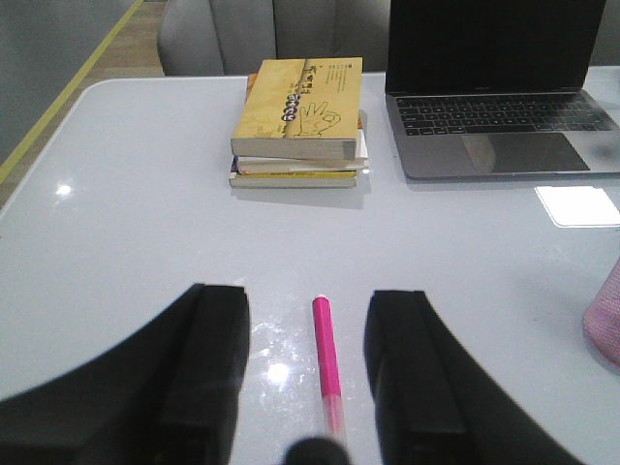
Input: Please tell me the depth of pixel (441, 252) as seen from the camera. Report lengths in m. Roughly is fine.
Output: 0.49 m
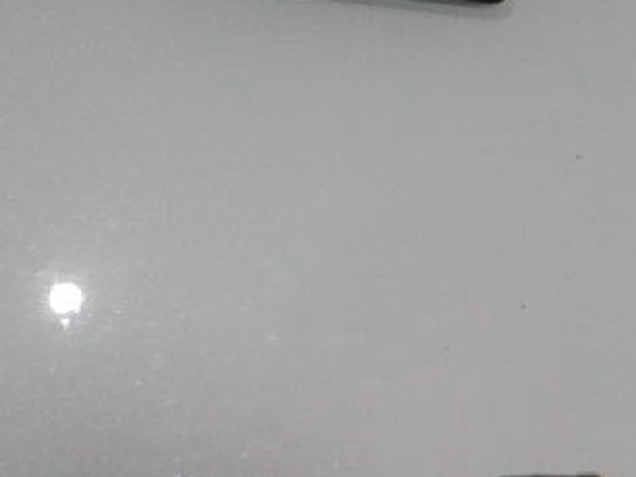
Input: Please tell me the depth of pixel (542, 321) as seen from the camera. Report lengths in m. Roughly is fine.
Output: 0.37 m
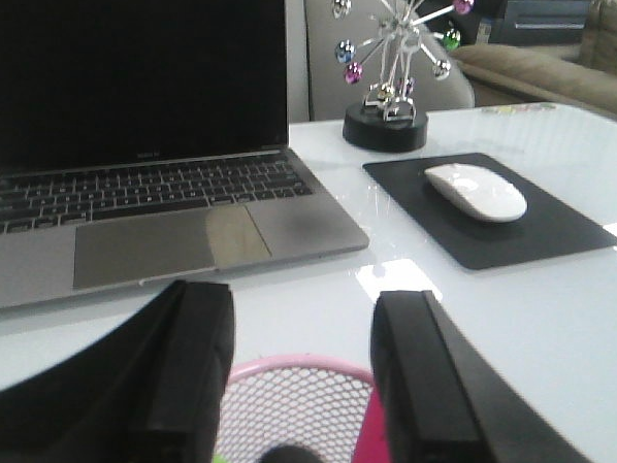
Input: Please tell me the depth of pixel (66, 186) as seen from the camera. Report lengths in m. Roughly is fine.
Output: 0.46 m
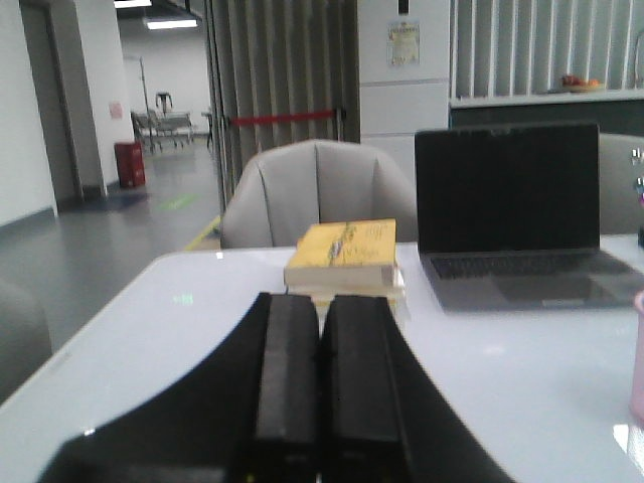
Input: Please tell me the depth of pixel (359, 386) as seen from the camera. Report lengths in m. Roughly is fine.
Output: 0.08 m
